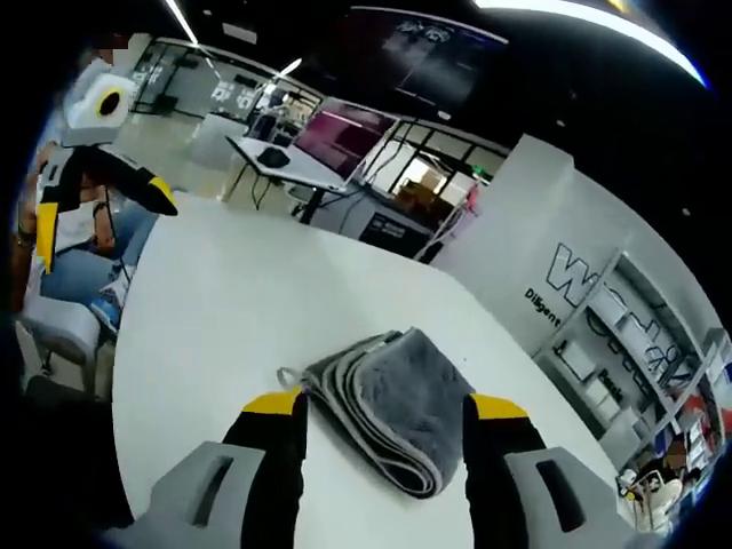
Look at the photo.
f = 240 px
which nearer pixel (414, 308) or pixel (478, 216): pixel (414, 308)
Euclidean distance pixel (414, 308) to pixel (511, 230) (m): 2.41
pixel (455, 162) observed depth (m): 3.59
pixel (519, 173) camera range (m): 2.29
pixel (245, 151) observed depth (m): 0.45
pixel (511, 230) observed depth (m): 2.41
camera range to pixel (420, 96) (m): 0.47
